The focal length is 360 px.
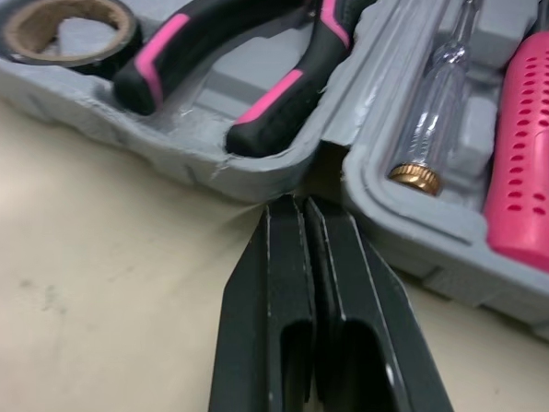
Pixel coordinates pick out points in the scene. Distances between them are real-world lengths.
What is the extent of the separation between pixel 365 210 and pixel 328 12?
7.1 cm

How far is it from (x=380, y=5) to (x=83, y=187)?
0.11 m

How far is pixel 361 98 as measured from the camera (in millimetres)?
91

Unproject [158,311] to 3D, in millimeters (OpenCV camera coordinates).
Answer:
(-29, 27, 91)

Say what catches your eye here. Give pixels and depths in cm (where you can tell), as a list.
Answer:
- clear-handled screwdriver (438,109)
- pliers (296,100): 9.5 cm

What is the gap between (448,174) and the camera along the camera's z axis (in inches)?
4.02

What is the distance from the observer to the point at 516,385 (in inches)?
3.07

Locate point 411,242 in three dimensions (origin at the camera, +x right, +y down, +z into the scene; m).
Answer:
(0.028, 0.008, 0.074)

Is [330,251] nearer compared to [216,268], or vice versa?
[330,251]

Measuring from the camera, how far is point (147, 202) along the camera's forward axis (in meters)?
0.10

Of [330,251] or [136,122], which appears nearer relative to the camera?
[330,251]

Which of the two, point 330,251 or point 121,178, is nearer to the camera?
point 330,251

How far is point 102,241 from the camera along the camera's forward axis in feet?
0.33

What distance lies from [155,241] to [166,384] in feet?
0.12

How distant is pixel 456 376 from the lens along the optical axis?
7.9cm

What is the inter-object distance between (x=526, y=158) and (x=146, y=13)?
0.13 metres

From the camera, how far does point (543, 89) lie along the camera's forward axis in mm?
101

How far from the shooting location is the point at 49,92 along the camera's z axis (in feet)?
0.31
